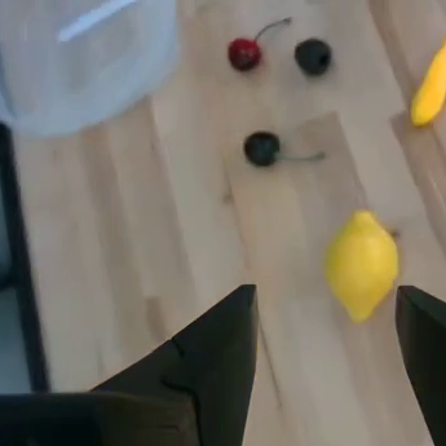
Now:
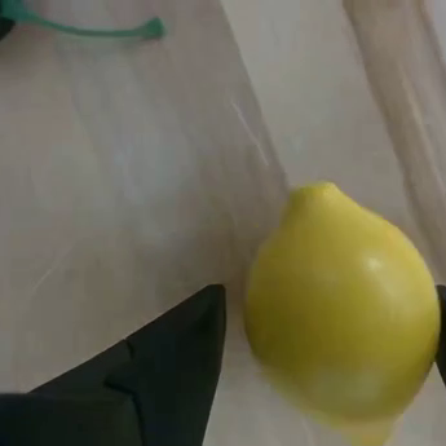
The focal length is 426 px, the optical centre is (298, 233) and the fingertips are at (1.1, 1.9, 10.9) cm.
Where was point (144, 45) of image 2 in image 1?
[318, 162]
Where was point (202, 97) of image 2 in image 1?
[338, 180]
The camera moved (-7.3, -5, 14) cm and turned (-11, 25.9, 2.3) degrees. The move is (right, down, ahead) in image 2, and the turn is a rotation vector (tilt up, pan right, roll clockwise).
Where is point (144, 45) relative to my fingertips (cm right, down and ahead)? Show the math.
Same point in image 1: (318, 162)
Lens distortion: small
With the camera's turn undone = (318, 162) rotated by (11, -25.9, -2.3) degrees = (105, 65)
Shift in x = 105 - 144 = -39 px
Pixels from centre = 105 - 298 = -193 px
Depth = (focal length × move right - pixels from centre × move ahead) / shift = (426 × (-7.3) - (-193) × 14) / (-39) = (-3109.8 - (-2702)) / (-39) = -407.8 / (-39) = 10.5 cm
Right of the camera = (x - centre x) × depth / focal length = (144 - 298) × 10.5 / 426 = -3.8 cm
Down from the camera = (y - centre y) × depth / focal length = (45 - 233) × 10.5 / 426 = -4.6 cm
From the fingertips = (right, down, depth) - fingertips = (-3.8, -4.6, 10.5) - (1.1, 1.9, 10.9) = (-4.9, -6.5, -0.4) cm
Would the fingertips close on that exact spot? no
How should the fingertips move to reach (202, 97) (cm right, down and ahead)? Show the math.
Same point in image 1: (338, 180)
Lens distortion: small
With the camera's turn undone = (338, 180) rotated by (11, -25.9, -2.3) degrees = (131, 88)
Shift in x = 131 - 202 = -71 px
Pixels from centre = 131 - 298 = -167 px
Depth = (focal length × move right - pixels from centre × move ahead) / shift = (426 × (-7.3) - (-167) × 14) / (-71) = (-3109.8 - (-2338)) / (-71) = -771.8 / (-71) = 10.9 cm
Right of the camera = (x - centre x) × depth / focal length = (202 - 298) × 10.9 / 426 = -2.5 cm
Down from the camera = (y - centre y) × depth / focal length = (97 - 233) × 10.9 / 426 = -3.5 cm
From the fingertips = (right, down, depth) - fingertips = (-2.5, -3.5, 10.9) - (1.1, 1.9, 10.9) = (-3.6, -5.4, 0.0) cm
Would the fingertips close on that exact spot? no
